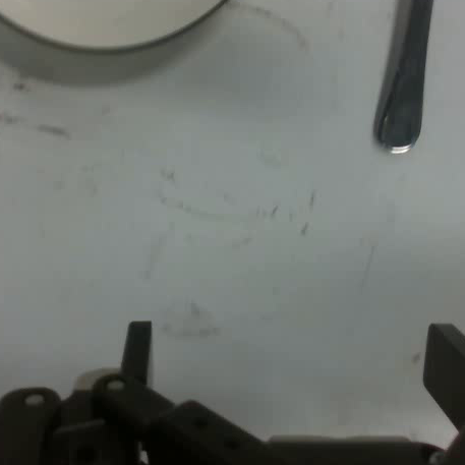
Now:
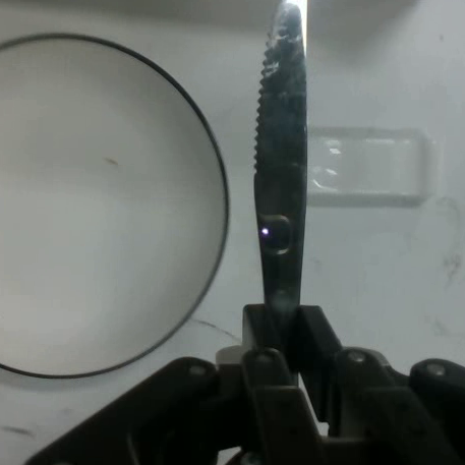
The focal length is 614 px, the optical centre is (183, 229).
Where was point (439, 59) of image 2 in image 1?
out of view
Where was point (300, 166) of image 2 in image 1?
out of view
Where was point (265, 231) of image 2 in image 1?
out of view
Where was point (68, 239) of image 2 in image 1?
out of view
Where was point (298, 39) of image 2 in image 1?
out of view
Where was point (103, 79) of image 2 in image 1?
out of view
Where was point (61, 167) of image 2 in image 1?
out of view
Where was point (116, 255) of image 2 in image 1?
out of view
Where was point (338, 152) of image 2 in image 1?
out of view
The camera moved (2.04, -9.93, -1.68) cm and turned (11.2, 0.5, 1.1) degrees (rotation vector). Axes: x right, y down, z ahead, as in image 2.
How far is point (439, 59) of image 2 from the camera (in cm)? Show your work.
Match in image 1: out of view, so can't triangulate
Depth by eye: about 33.7 cm
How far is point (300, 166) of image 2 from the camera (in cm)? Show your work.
Match in image 1: out of view, so can't triangulate
Depth by eye: about 17.1 cm
